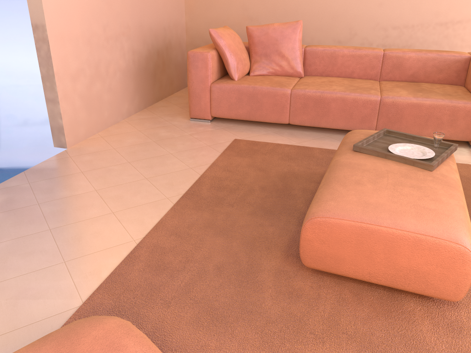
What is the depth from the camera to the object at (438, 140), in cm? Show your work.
Edge pixels: (437, 131), (437, 148)
True size across the line of sight ~ 9.4 cm
Size in pixels = 148 - 131 = 17 px
Focal length ~ 410 px
Depth = focal length * true size / size in pixels = 410 * 9.4 / 17 = 226.7 cm
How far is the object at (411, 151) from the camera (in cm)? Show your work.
Edge pixels: (388, 146), (434, 155)
True size across the line of sight ~ 25.9 cm
Size in pixels = sqrt((434 - 388)**2 + (155 - 146)**2) = 47 px
Depth = focal length * true size / size in pixels = 410 * 25.9 / 47 = 225.9 cm
